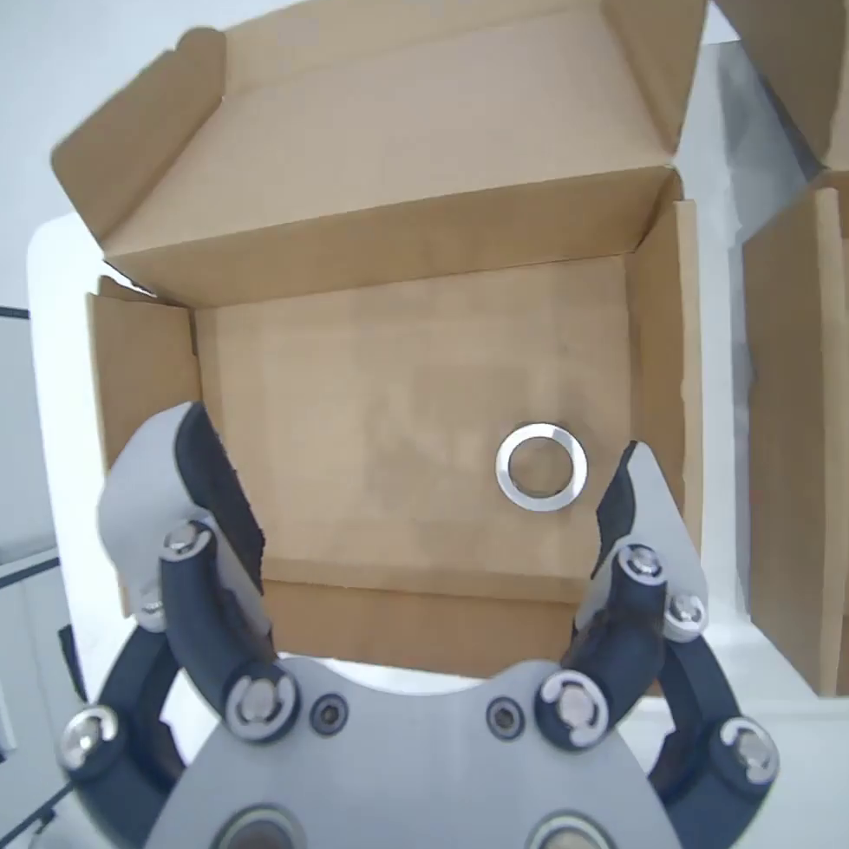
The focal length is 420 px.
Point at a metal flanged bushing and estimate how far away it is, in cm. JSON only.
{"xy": [536, 431], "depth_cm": 23.2}
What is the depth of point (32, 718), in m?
0.51
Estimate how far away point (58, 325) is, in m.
0.34
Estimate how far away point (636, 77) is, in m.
0.20
